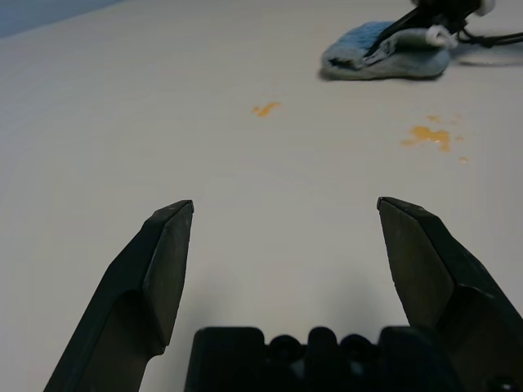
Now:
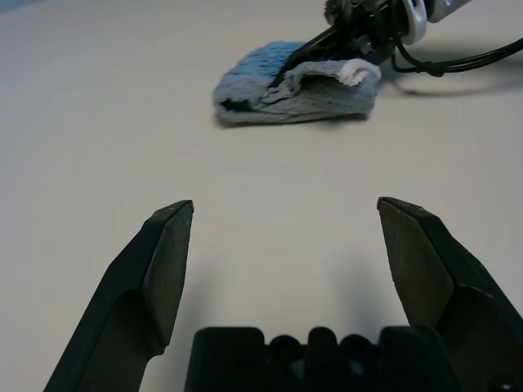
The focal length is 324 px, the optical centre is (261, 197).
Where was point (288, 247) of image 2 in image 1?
[288, 252]
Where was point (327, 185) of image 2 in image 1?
[326, 192]
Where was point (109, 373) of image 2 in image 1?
on the gripper
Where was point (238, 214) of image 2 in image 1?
[238, 220]
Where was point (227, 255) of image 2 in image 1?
[228, 260]
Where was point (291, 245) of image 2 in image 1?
[291, 250]
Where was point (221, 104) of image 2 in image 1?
moved
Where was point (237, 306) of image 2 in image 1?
[238, 311]
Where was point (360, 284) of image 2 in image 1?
[360, 289]
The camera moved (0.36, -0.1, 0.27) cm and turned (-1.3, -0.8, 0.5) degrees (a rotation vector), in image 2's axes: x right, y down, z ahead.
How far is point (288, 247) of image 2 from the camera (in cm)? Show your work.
Same point in image 1: (288, 252)
Lens distortion: small
Without the rotation = (288, 252) rotated by (1.3, 0.8, -0.5) degrees = (293, 244)
Disparity in x = 293 − 288 = 5 px, too small to triangulate
Estimated depth ≈ 20.0 cm
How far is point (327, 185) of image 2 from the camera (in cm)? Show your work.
Same point in image 1: (326, 192)
Lens distortion: small
Without the rotation = (326, 192) rotated by (1.3, 0.8, -0.5) degrees = (331, 184)
Disparity in x = 331 − 327 = 4 px, too small to triangulate
Estimated depth ≈ 23.7 cm
